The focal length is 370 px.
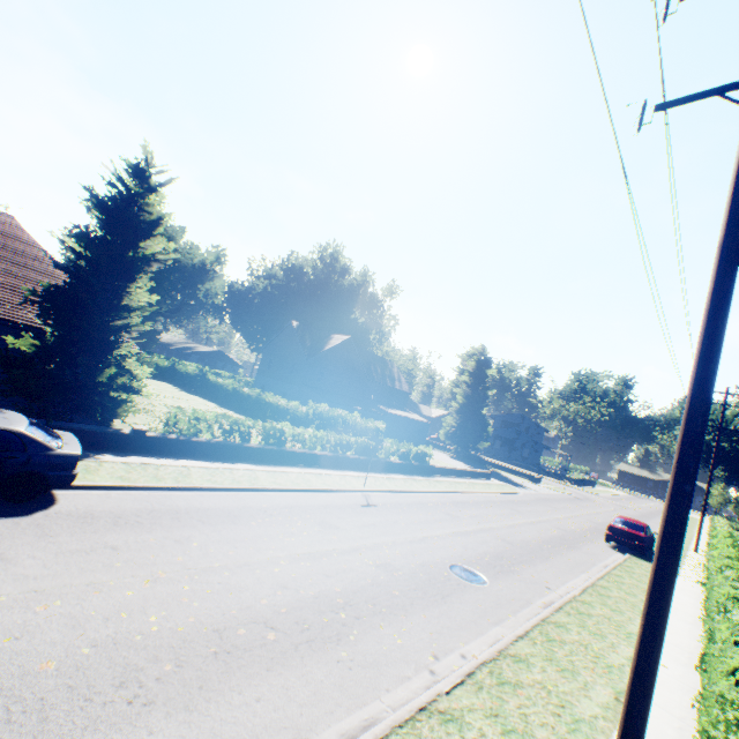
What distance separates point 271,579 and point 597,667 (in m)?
7.03

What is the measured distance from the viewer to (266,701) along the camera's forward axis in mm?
4871

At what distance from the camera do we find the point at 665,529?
393 centimetres

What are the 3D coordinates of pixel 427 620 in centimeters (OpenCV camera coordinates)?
(124, 536, 788)

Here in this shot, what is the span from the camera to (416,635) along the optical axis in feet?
23.7

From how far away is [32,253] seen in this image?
53.0 feet

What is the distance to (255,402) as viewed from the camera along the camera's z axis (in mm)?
33031

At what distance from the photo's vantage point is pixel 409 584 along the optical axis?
9258mm

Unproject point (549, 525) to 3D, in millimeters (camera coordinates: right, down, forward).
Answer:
(10341, 9011, 21281)

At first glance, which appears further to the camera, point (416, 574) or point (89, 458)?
point (89, 458)

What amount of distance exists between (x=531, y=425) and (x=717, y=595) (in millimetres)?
71412

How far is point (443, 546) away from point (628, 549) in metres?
15.4

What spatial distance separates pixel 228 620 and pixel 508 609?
23.2 feet

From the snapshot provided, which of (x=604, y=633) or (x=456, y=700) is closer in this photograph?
(x=456, y=700)

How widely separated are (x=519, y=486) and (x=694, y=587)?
1929 cm

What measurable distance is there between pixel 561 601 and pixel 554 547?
691 cm

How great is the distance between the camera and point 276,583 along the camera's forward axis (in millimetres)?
7664

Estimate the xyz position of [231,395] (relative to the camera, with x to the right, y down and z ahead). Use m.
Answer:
(-13.23, 2.49, 35.44)

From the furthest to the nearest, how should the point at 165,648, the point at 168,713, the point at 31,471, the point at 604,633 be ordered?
the point at 604,633
the point at 31,471
the point at 165,648
the point at 168,713

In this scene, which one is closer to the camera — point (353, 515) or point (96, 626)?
point (96, 626)

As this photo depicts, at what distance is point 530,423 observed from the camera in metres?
77.0

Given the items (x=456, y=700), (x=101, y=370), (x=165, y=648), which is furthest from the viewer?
(x=101, y=370)

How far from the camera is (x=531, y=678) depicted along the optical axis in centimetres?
673
